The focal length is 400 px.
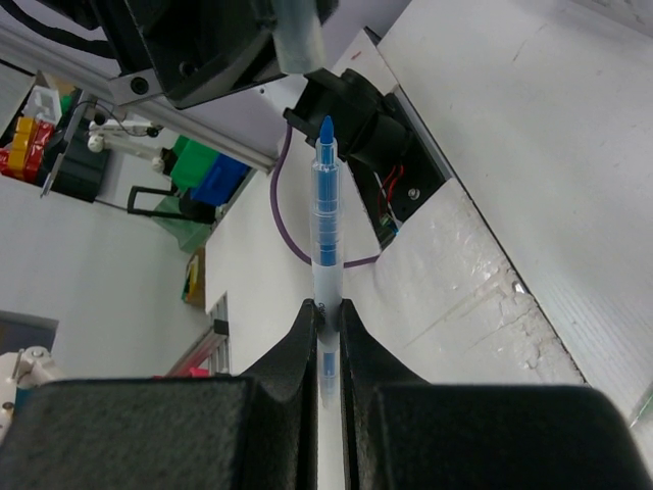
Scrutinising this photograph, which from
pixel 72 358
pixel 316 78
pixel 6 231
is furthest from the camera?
pixel 6 231

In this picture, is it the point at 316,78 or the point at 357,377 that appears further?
the point at 316,78

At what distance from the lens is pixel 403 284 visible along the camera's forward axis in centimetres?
44.1

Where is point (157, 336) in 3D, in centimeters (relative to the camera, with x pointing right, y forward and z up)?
(-109.5, 246.9, -52.6)

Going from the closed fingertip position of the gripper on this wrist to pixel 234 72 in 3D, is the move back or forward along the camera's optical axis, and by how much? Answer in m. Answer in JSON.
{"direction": "back", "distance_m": 0.042}

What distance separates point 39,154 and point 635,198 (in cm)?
324.1

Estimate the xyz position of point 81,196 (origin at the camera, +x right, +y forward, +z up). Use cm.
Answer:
(-174.6, 273.5, 37.6)

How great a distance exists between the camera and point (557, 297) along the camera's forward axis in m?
0.312

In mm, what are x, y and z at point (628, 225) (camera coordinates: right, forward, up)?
(213, 288, 19)

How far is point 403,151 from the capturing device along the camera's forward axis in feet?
1.595

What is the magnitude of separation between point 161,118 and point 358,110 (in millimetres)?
435

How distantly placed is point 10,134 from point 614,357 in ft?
11.930

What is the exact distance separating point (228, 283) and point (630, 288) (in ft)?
2.276

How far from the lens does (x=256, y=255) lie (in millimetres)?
752

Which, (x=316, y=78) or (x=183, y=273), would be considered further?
(x=183, y=273)

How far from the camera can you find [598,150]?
0.320m

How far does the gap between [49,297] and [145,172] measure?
4.035 ft

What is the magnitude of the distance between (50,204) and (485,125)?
2.930 meters

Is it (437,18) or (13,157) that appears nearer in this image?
(437,18)

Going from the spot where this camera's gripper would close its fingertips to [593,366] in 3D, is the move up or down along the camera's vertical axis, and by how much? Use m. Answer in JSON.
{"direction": "down", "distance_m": 0.064}

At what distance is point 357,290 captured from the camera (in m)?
0.502

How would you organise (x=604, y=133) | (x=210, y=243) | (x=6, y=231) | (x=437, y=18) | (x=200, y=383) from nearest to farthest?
(x=200, y=383) < (x=604, y=133) < (x=437, y=18) < (x=210, y=243) < (x=6, y=231)

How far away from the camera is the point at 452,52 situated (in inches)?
19.36

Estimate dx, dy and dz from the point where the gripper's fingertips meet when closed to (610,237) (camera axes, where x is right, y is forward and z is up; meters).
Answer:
(0.206, 0.145, 0.028)

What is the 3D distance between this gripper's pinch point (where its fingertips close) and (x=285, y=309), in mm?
479

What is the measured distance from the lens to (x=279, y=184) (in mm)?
761

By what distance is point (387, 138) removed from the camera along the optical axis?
1.531ft
